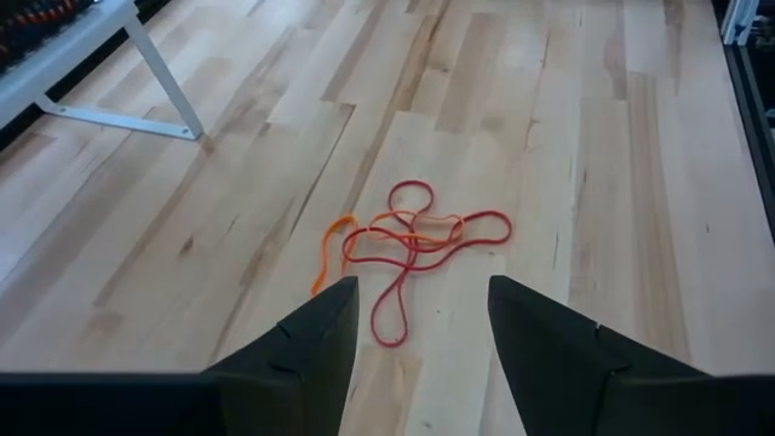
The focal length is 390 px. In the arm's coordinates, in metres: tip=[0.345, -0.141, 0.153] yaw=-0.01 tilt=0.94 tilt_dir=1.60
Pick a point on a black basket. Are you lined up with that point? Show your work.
Black basket: pixel (33, 22)
Going straight down, the gripper lands at: (423, 399)
Gap right in the picture: about -0.248 m
Gap up in the picture: about 0.210 m
Picture right, in the arm's axes = (cos(yaw), sin(yaw)) = (cos(-0.01), sin(-0.01)) = (1.000, -0.010)
Picture up, in the arm's axes = (-sin(yaw), cos(yaw)) = (0.010, 1.000)
Move = gap right * picture right + gap up * picture up = -0.248 * (1.000, -0.010) + 0.210 * (0.010, 1.000) = (-0.246, 0.212) m
New position = tip + move = (0.345, -0.141) + (-0.246, 0.212) = (0.099, 0.071) m
Distance to move = sqrt((-0.246)^2 + 0.212^2) = 0.325 m
Lined up (within 0.02 m)? 0.325 >= 0.02, so no
